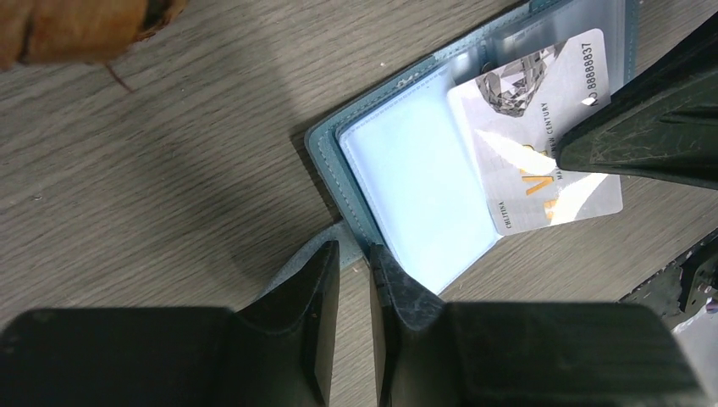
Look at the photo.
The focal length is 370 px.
How far back from the lens is pixel <104, 253> (inches)? Leave out the unit. 4.6
Please estimate how far pixel <104, 253> lies from pixel <463, 224>. Use inches. Leave out the unit. 5.5
How far does the camera sit from pixel <370, 129> (inches)? Leave out the unit. 5.1
Guess how far pixel <459, 290> is from the lens. Use inches. Leave out the unit. 7.9
Pixel <463, 224> nearer to the lens than pixel <350, 196>? Write 1 for yes and 0 for no. 0
From this vantage point, how far off is pixel <683, 339> (inches)? Leave out the unit. 15.5
Does pixel <547, 240> lie beyond 14 inches of the camera? Write 1 for yes and 0 for no. 0
